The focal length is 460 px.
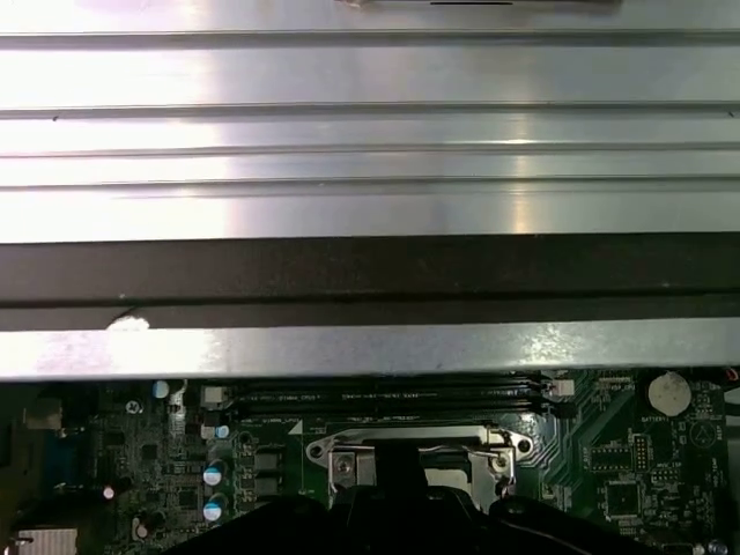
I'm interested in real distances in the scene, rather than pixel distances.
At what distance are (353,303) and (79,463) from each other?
202mm

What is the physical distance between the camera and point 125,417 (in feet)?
0.672

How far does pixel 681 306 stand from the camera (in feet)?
0.205

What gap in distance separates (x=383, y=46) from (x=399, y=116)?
0.126 ft

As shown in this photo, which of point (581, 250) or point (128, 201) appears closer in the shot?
point (581, 250)

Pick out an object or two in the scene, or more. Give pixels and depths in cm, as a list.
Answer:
- case wall [370,279]: 6.1 cm

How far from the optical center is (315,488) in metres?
0.205

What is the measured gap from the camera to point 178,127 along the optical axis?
0.779 ft

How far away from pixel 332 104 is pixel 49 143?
14.9 cm

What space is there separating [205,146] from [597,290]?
0.222 metres

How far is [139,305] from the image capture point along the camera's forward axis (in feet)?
0.197

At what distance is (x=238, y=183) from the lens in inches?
9.37

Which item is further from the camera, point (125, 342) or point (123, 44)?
point (123, 44)

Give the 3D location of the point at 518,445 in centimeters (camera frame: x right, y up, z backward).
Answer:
(6.7, -7.4, -20.7)

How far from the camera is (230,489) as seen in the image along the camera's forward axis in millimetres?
204

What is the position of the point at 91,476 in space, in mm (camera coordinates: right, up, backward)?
(-125, -87, -202)

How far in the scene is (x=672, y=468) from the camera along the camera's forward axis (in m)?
0.209

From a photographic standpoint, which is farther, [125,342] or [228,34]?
[228,34]
